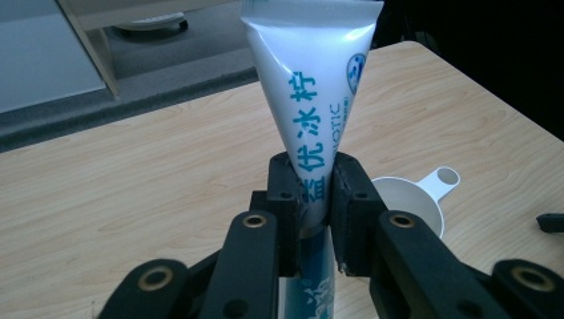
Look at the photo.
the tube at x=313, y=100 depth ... 8.3cm
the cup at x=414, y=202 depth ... 27.3cm
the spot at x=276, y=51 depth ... 7.9cm
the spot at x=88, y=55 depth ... 123.7cm
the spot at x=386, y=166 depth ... 39.9cm
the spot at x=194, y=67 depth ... 159.2cm
